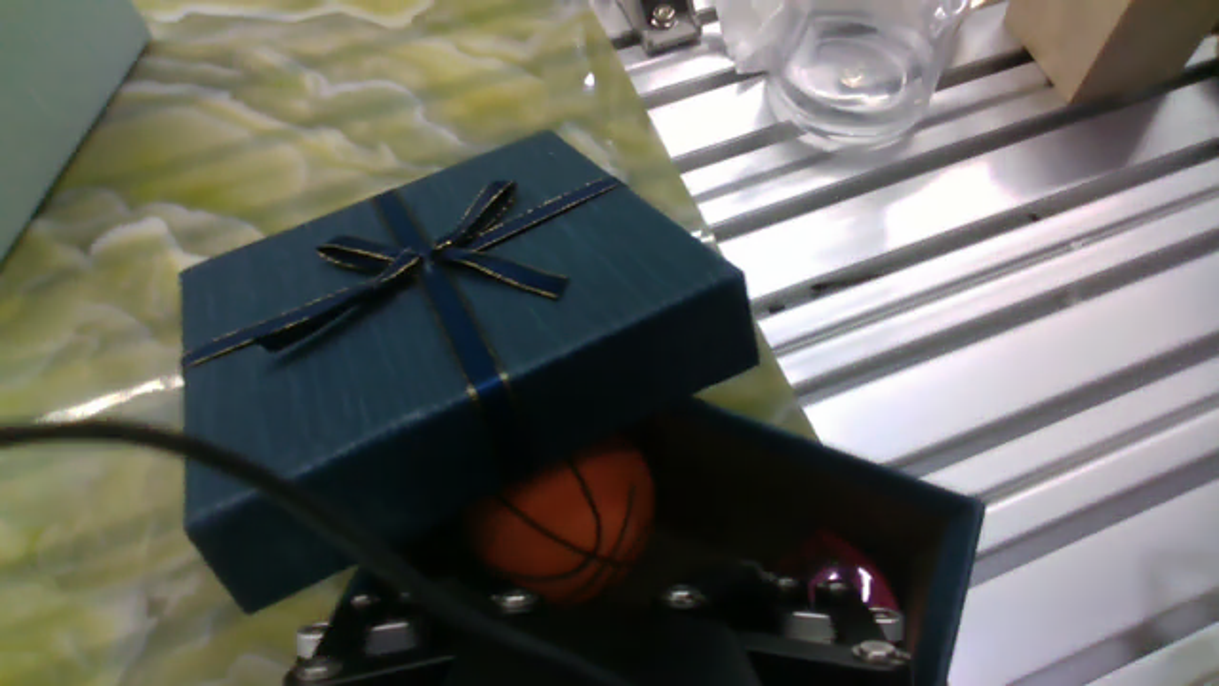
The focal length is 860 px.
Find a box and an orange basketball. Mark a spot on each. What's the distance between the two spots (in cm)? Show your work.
Box: pixel (349, 408), depth ~ 22.5 cm
Orange basketball: pixel (560, 530), depth ~ 24.1 cm
Gap across the image ~ 6.5 cm
Depth gap = 24.1 - 22.5 = 1.6 cm
Distance = sqrt(gap across the image**2 + depth gap**2) = sqrt(6.5**2 + 1.6**2) = 6.7 cm
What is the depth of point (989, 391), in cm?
32.3
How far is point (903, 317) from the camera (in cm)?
33.8
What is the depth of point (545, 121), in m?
0.385
